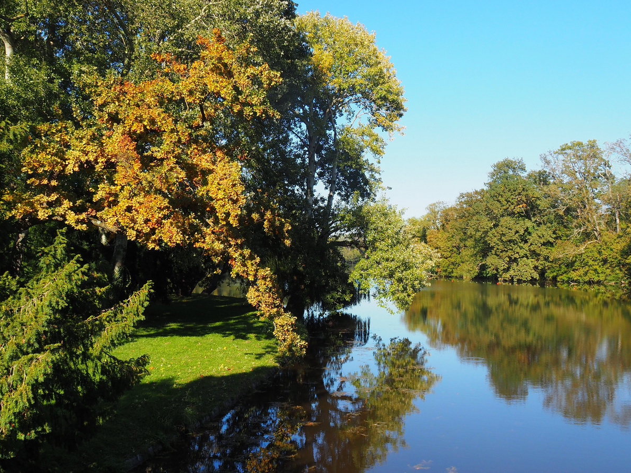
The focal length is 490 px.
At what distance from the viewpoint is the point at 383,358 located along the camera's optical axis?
2092 cm

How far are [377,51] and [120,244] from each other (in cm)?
1931

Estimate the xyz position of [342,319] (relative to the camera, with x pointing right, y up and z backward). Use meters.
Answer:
(1.82, -5.52, -32.61)

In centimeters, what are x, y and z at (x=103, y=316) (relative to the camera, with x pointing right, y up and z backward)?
(-298, -113, -718)

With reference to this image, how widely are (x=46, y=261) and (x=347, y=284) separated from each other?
70.3 feet

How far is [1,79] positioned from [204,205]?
25.1ft

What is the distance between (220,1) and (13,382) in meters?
17.8

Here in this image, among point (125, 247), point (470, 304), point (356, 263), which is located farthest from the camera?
point (470, 304)

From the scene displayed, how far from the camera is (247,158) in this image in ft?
62.7

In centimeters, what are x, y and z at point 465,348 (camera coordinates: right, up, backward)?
(723, -542, -2340)

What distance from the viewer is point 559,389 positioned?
1659 cm

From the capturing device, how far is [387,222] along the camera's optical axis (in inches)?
1037

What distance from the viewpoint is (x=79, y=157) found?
1603 cm

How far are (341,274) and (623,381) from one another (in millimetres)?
14679

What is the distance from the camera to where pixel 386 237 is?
26.0 m

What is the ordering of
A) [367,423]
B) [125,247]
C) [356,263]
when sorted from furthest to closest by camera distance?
[356,263] → [125,247] → [367,423]

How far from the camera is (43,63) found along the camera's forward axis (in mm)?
18333

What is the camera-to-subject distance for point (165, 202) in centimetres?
1531

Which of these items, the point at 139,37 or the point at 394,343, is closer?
the point at 139,37

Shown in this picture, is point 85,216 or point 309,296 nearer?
point 85,216

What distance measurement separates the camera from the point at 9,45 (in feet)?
63.5

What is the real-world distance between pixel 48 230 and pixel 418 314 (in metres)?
23.8
